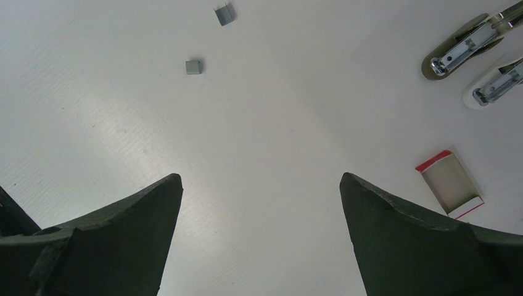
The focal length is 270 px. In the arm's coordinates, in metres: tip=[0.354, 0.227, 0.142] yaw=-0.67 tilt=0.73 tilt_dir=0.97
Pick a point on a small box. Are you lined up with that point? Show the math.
Small box: at (443, 172)
Where the gripper would land, going straight down: (269, 144)
Offset right in the image ≈ 0.182 m
Offset up in the image ≈ -0.029 m
Image right, in the arm's axes = (cos(yaw), sin(yaw)) = (cos(-0.67), sin(-0.67)) = (0.784, -0.621)
Image up, in the arm's axes = (-sin(yaw), cos(yaw)) = (0.621, 0.784)
Move = offset right * image right + offset up * image up = 0.182 * (0.784, -0.621) + (-0.029) * (0.621, 0.784) = (0.125, -0.136) m
Target = tip + move = (0.354, 0.227) + (0.125, -0.136) = (0.479, 0.091) m
Distance to move = sqrt(0.125^2 + (-0.136)^2) = 0.185 m
Lined up (within 0.02 m)? 0.185 >= 0.02, so no
